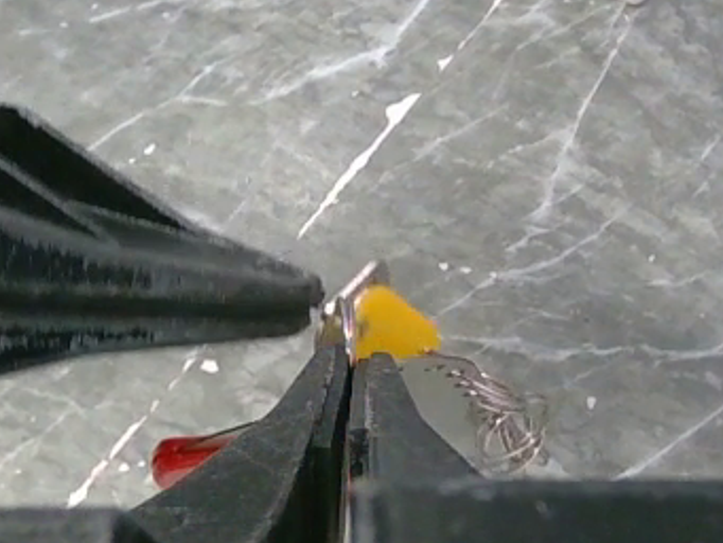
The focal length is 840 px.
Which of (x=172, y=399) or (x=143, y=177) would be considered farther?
(x=143, y=177)

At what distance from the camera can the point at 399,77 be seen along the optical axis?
1.460 ft

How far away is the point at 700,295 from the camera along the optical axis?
37.7cm

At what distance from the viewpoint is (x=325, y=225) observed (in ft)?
1.374

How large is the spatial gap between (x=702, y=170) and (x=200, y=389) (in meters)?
0.264

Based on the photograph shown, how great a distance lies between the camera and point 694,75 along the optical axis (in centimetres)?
41.9

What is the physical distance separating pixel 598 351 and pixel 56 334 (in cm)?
28.6

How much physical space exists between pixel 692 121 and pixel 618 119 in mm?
36

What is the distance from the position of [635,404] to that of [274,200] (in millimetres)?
201

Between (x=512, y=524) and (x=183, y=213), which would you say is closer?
(x=512, y=524)

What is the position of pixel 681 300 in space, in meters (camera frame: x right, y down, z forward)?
(0.147, 0.013, 0.378)

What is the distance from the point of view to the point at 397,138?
0.431 m

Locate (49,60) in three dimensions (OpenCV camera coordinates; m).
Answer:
(-0.180, -0.122, 0.485)

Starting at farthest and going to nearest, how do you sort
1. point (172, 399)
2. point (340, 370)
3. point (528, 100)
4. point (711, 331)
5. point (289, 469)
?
1. point (528, 100)
2. point (172, 399)
3. point (711, 331)
4. point (340, 370)
5. point (289, 469)

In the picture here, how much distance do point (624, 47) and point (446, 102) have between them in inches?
3.86

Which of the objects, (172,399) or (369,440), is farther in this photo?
(172,399)

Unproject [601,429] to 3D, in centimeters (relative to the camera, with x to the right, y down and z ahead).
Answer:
(10.5, 6.9, 36.2)

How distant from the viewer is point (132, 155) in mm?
452

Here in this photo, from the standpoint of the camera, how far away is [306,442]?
9.8cm

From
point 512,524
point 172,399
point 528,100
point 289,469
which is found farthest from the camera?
point 528,100

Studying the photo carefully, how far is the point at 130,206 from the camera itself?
0.170 meters

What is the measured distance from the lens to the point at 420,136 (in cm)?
43.0

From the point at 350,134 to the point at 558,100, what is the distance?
109 mm
